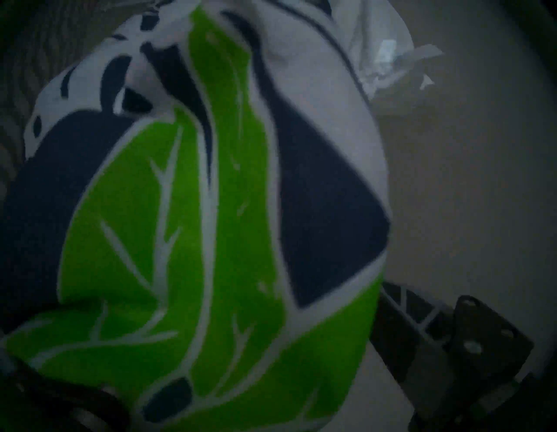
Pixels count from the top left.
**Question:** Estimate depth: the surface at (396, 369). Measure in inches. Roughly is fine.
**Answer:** The surface at (396, 369) sits about 3 inches away.

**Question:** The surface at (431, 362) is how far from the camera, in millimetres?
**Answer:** Around 52 millimetres.

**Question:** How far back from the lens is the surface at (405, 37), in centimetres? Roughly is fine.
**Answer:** Roughly 16 centimetres.

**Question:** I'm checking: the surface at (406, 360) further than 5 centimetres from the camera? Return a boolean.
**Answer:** True

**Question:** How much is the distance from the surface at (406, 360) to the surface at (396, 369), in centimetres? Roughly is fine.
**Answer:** Around 1 centimetre.

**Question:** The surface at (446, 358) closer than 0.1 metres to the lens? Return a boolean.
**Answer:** True

